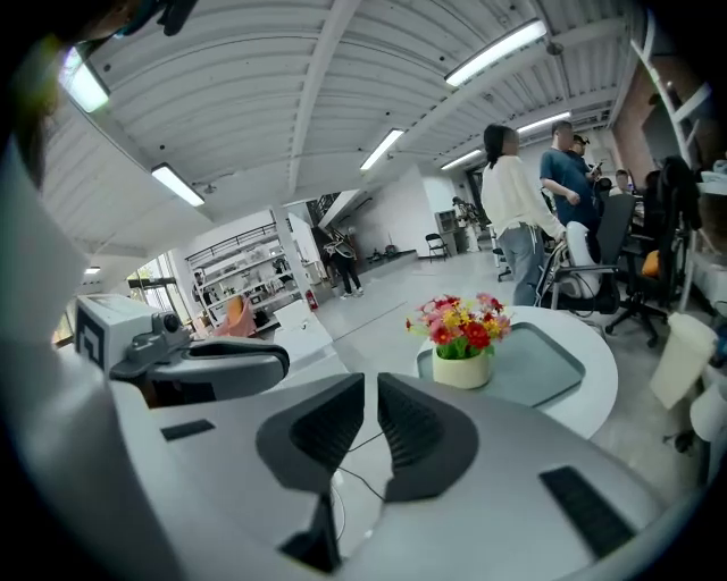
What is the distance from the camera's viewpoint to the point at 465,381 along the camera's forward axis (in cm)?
29.6

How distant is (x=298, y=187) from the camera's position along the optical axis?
355.5cm

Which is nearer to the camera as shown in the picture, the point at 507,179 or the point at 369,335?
the point at 507,179

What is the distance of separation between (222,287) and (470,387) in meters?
4.243

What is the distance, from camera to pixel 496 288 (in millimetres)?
1968

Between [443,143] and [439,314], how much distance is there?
4887 mm

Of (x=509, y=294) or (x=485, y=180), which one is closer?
(x=485, y=180)

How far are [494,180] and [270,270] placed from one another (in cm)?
380.3

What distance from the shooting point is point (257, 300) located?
3.254 m

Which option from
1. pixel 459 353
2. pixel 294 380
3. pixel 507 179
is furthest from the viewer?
pixel 294 380

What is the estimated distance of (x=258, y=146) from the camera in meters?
1.785

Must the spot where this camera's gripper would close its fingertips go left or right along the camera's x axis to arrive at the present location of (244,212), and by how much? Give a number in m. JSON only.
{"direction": "left", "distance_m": 2.736}

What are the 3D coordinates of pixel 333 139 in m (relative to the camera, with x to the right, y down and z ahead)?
(-0.585, -2.510, 2.297)

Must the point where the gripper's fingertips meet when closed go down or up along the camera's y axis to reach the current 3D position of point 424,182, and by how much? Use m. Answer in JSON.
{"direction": "up", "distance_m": 2.930}

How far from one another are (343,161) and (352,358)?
369.0cm

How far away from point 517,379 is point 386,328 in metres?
1.824

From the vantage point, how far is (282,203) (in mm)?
3461

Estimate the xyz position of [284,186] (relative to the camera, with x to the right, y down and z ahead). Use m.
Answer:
(-1.865, -2.279, 3.263)

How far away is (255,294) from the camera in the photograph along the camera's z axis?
10.590 ft

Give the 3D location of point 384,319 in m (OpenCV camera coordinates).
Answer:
(0.219, 0.417, 2.302)

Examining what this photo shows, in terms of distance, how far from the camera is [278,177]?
280.9cm

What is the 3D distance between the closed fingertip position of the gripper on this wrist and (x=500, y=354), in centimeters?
42.6

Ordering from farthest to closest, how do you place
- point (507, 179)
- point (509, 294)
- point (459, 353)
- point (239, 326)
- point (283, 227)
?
point (283, 227)
point (239, 326)
point (509, 294)
point (507, 179)
point (459, 353)

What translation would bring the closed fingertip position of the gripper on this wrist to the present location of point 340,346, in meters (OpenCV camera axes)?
(-0.331, 0.641, 1.872)

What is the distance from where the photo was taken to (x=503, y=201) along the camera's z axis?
822 millimetres

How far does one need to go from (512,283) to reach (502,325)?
7.864 ft

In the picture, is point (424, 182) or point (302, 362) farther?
point (424, 182)
